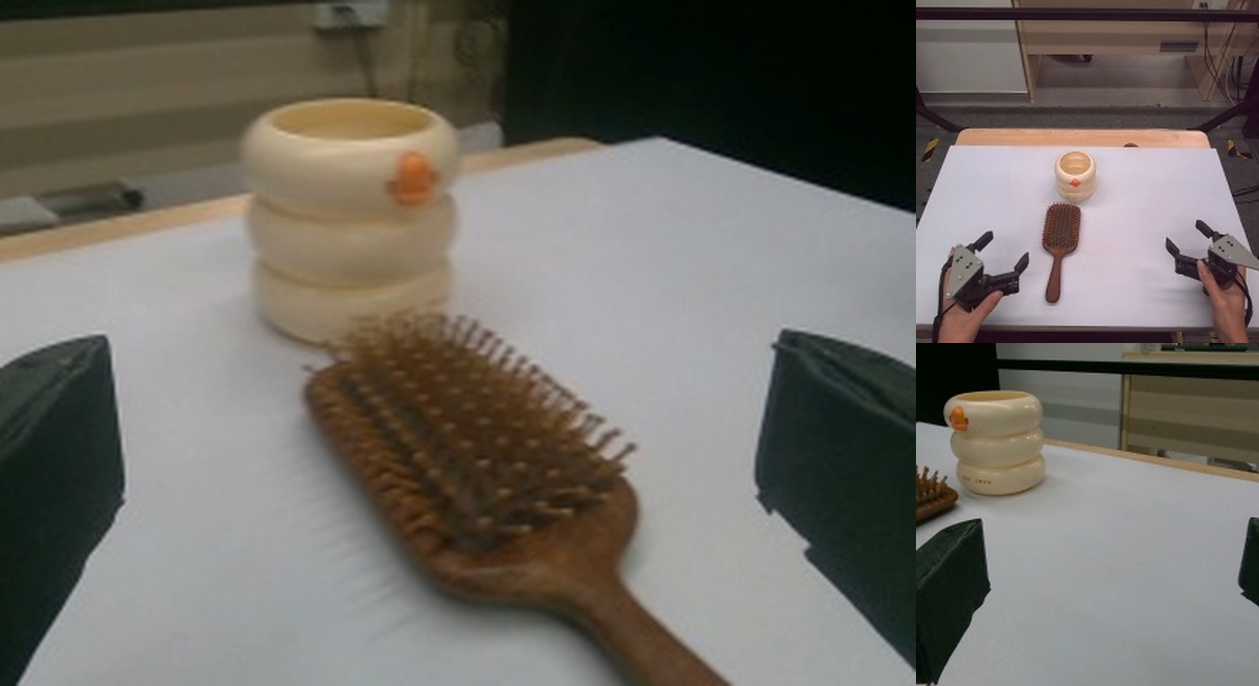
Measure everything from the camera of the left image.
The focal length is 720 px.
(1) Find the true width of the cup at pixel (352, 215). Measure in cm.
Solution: Best guess: 9.5 cm.
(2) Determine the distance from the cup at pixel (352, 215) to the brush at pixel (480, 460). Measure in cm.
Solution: ~12.4 cm
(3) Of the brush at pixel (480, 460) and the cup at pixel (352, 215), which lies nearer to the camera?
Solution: The brush is the nearer one.
